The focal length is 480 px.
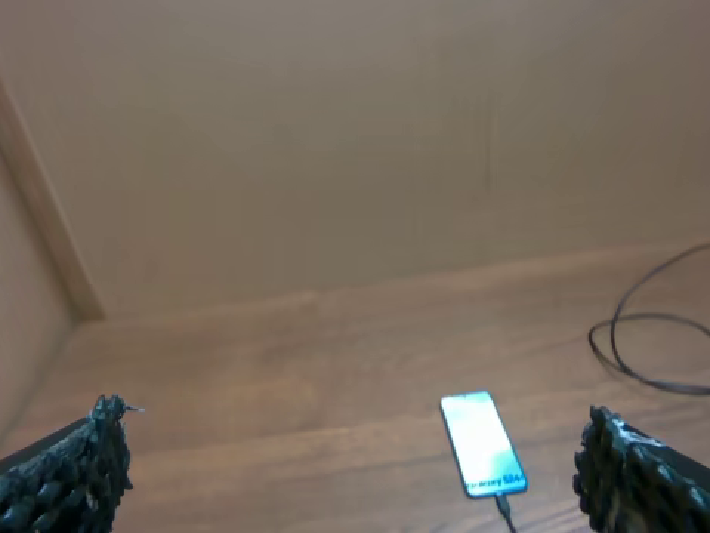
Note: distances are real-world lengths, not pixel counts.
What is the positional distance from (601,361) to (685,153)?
0.503m

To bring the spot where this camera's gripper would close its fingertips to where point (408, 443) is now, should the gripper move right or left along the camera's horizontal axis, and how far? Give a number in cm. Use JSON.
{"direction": "right", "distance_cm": 7.4}

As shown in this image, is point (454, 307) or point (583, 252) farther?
point (583, 252)

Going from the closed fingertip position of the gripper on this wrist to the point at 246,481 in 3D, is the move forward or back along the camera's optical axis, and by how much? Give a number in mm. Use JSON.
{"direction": "forward", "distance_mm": 543}

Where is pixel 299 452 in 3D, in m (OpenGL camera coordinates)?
(-0.077, -0.259, -0.670)

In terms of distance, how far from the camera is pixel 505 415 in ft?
2.229

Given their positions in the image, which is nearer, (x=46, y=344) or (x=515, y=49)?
(x=515, y=49)

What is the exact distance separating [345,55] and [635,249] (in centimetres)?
71.3

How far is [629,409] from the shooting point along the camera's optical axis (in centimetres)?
66.0

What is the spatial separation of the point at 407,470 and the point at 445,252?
0.502 metres

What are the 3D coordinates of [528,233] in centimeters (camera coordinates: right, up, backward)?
(36.5, 7.0, -100.5)

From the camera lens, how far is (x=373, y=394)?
0.745m

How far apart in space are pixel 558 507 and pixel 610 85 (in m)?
0.723

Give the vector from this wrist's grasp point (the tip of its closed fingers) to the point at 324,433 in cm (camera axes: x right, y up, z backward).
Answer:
(-4.4, -20.6, -59.8)

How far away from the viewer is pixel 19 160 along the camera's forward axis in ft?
2.824

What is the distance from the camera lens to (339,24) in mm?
786

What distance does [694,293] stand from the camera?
854 millimetres

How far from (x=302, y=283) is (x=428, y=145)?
0.380 meters

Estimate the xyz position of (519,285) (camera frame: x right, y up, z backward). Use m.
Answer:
(0.326, -0.037, -0.946)

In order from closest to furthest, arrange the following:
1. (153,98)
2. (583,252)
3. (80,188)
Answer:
(153,98) < (80,188) < (583,252)

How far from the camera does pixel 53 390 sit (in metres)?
0.844

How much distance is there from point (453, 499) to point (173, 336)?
611mm

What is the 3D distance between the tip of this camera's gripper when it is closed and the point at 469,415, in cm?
63.4

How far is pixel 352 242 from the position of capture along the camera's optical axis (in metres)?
0.983

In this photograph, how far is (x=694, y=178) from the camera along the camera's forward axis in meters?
0.969

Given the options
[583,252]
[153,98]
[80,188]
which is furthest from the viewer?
[583,252]

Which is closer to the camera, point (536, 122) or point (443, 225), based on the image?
point (536, 122)
